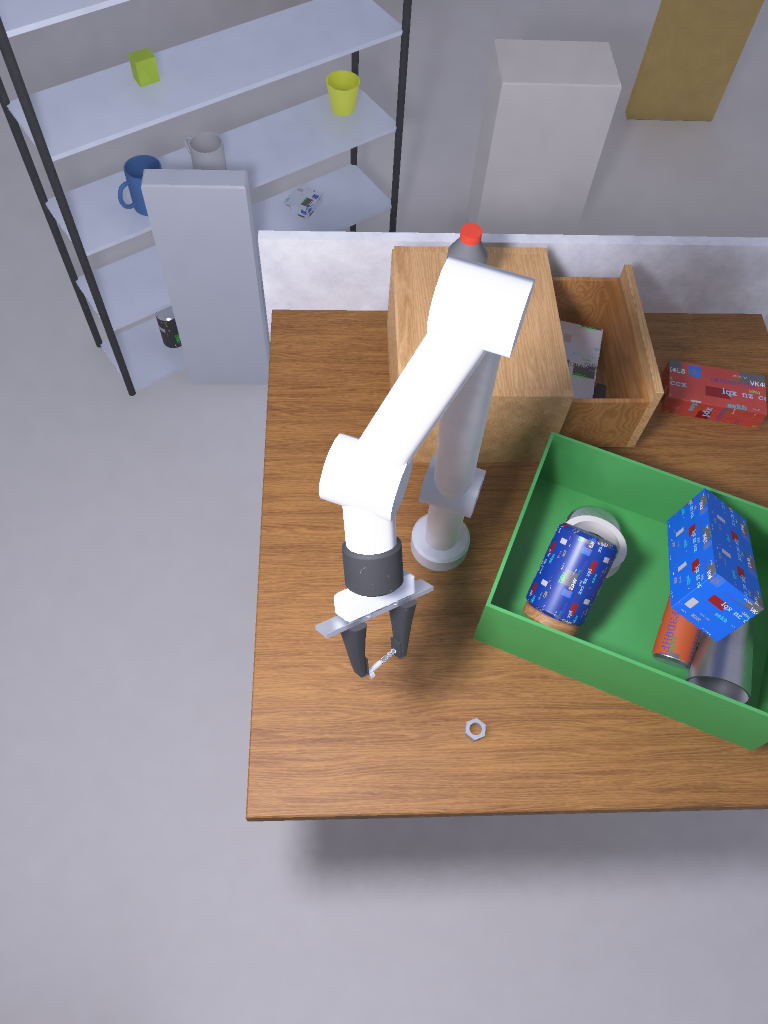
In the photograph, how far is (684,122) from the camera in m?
2.965

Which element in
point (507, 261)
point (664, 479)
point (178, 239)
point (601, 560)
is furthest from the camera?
point (178, 239)

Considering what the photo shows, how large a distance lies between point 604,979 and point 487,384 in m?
1.390

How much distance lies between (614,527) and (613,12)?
3020mm

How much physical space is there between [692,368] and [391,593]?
814 millimetres

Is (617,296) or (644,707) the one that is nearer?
(644,707)

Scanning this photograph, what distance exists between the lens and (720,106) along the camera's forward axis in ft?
9.914

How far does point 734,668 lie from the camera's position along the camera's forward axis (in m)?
1.040

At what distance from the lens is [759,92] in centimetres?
307.6

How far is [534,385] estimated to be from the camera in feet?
3.810

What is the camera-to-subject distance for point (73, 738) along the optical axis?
1.788 m

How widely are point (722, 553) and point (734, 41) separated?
8.158 feet

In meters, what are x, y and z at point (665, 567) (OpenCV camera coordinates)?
(0.423, 0.083, 1.216)

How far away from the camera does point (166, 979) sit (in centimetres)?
157.1

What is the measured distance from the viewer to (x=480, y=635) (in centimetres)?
113.1

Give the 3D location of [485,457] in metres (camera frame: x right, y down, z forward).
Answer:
(0.161, -0.087, 1.286)

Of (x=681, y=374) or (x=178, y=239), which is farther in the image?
(x=178, y=239)
